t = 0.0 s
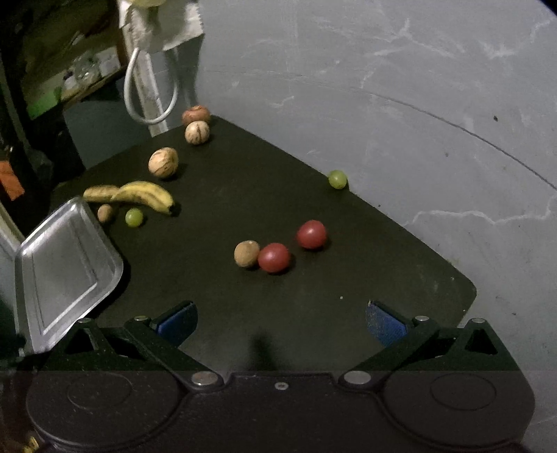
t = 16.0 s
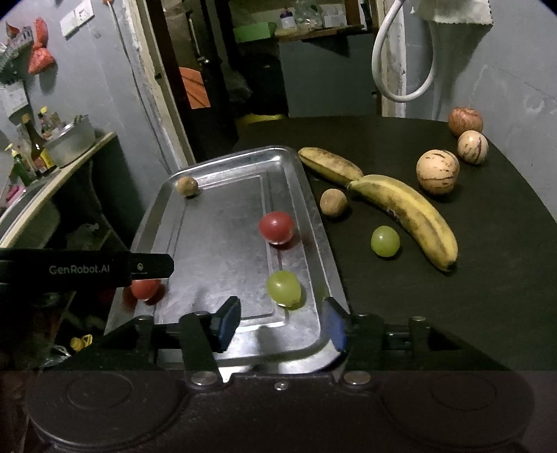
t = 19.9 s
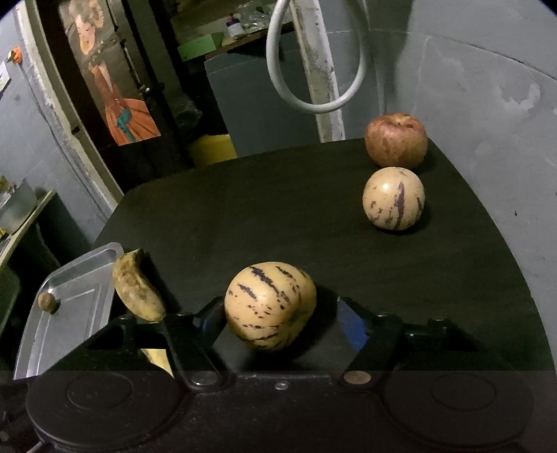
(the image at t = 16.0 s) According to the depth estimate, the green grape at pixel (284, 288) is 19.3 cm from the camera.
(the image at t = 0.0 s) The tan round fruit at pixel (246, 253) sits 26.1 cm from the camera.
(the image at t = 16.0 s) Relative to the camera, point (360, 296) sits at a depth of 19.8 cm.
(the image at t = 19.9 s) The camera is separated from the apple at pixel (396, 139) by 21.9 cm.
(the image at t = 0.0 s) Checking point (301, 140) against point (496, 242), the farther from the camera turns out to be point (301, 140).
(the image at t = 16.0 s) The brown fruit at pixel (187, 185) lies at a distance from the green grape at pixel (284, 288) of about 20.9 cm.
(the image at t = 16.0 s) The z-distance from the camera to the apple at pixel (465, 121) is 32.0 cm.
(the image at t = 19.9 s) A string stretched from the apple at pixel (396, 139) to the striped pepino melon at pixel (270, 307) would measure 19.4 cm.
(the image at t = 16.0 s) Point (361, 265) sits 21.9 cm from the camera.
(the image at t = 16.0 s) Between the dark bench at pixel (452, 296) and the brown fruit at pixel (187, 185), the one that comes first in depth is the dark bench.
